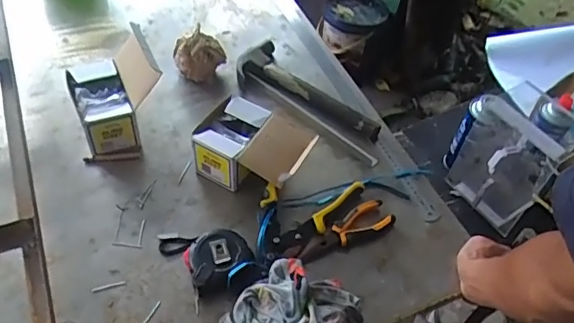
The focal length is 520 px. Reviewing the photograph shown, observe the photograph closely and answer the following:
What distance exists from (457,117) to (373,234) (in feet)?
1.80

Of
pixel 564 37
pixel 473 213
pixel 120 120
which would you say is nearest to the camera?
pixel 120 120

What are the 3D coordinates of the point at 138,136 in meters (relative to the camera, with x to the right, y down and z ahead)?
(-0.237, -0.040, 0.838)

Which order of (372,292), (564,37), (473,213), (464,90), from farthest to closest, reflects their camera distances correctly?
(464,90), (564,37), (473,213), (372,292)

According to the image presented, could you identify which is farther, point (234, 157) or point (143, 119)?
point (143, 119)

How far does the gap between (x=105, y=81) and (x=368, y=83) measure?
134.9 cm

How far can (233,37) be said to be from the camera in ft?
3.43

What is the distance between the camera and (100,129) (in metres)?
0.79

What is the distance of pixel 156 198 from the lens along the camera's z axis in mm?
786

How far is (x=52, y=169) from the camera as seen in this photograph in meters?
0.79

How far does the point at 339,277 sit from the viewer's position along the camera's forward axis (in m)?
0.71

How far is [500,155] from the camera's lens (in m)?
0.89

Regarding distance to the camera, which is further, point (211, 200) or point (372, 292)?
point (211, 200)

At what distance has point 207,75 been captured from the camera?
938mm

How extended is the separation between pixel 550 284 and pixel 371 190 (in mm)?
425

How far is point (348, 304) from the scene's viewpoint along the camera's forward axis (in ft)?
2.25

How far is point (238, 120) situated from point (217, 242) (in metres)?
0.20

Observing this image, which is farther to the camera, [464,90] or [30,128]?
[464,90]

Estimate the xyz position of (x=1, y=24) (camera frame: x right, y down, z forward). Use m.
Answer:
(-0.496, -0.237, 0.917)

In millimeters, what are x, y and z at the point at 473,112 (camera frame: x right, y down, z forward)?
(370, -97, 1037)

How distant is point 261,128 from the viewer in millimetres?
788

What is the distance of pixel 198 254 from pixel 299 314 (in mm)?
158

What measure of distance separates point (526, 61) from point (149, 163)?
101.5cm
